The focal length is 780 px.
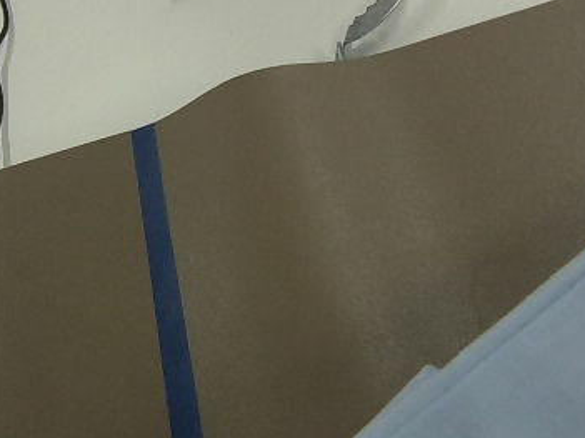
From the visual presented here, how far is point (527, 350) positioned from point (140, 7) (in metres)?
0.38

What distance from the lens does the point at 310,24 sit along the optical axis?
1.544 feet

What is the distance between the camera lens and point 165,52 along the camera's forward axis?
48.1 cm

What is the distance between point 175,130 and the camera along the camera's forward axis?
0.996 ft

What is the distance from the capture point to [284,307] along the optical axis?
0.26 metres

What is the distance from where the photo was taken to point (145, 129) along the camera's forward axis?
307 millimetres

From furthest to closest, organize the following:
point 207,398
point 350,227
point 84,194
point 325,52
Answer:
1. point 325,52
2. point 84,194
3. point 350,227
4. point 207,398

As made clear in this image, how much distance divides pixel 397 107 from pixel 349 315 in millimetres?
84

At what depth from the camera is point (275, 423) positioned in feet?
0.79

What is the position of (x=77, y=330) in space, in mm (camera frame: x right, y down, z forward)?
(-75, 39, 267)

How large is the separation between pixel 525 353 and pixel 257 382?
7.9 cm

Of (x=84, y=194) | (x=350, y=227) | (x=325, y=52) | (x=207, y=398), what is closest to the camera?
(x=207, y=398)

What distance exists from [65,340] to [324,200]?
0.336 feet

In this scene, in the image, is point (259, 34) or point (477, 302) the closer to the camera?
point (477, 302)

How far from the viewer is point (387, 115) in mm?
290

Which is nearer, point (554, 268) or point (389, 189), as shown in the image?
point (554, 268)

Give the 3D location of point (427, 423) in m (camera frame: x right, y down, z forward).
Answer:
(0.034, 0.053, 0.210)

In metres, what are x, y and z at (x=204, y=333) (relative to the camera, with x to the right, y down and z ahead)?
(-0.029, 0.038, 0.259)

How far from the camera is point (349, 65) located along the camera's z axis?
0.30m

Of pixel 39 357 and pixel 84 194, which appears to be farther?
pixel 84 194

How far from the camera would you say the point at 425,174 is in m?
0.28

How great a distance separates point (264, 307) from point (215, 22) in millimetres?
278

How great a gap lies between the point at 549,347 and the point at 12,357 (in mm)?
173
